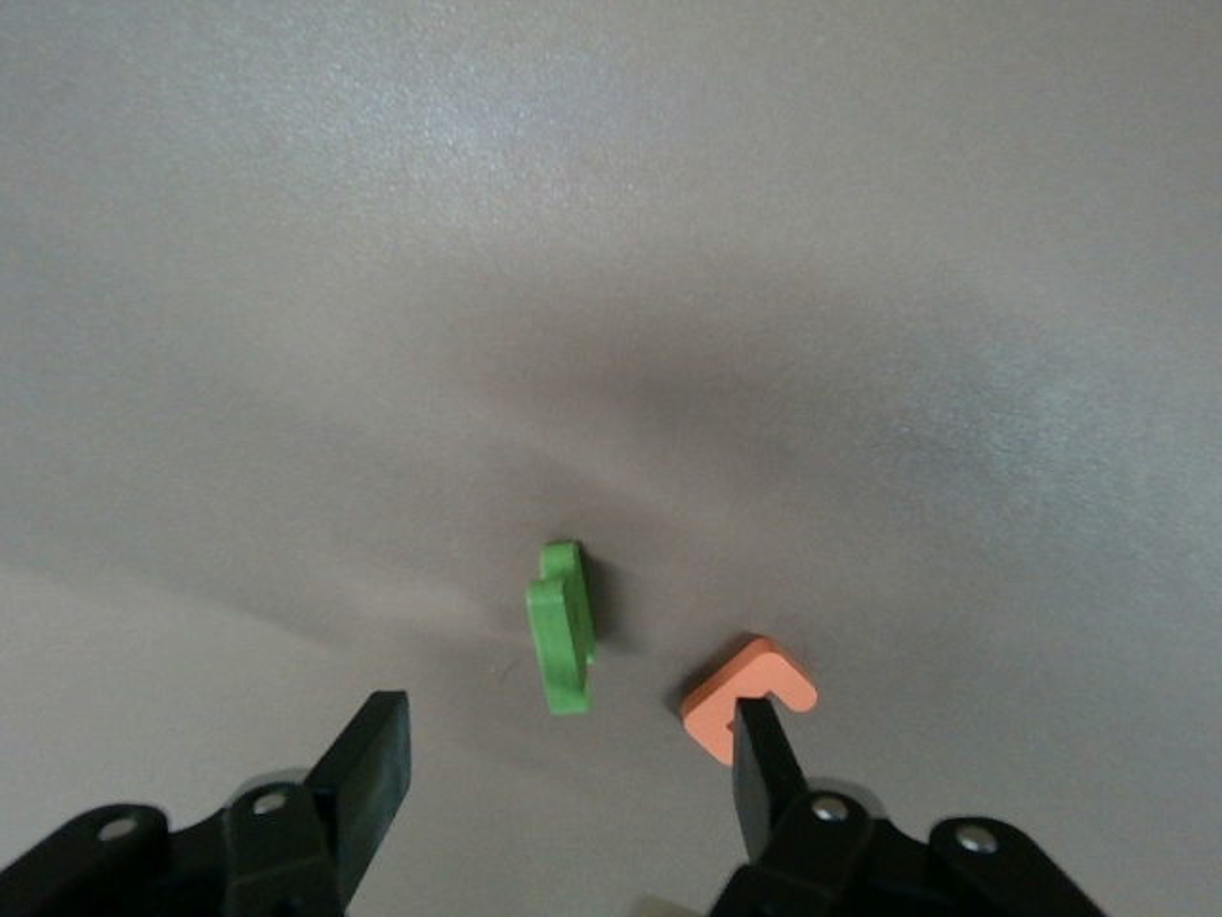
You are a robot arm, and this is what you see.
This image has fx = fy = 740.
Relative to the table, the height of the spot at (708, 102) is 0 millimeters.
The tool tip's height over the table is 30 millimeters.
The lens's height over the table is 170 millimeters.
